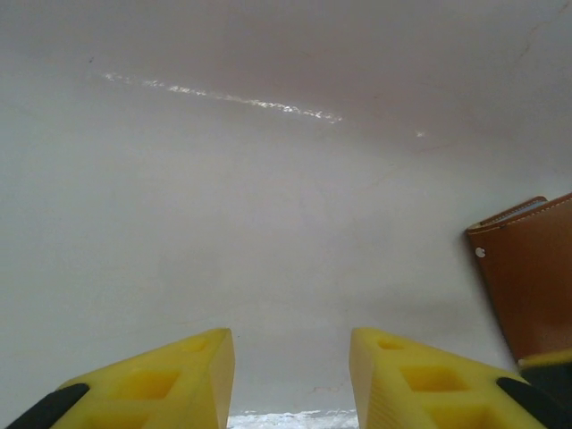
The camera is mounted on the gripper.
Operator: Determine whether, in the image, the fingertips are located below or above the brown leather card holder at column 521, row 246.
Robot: Below.
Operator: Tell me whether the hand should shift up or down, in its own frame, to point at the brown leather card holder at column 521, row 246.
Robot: Down.
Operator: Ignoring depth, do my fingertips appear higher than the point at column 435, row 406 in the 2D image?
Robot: Yes.
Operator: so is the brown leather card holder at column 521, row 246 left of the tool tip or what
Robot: No.
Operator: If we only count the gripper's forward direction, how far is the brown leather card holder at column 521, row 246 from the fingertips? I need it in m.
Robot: 0.109 meters.
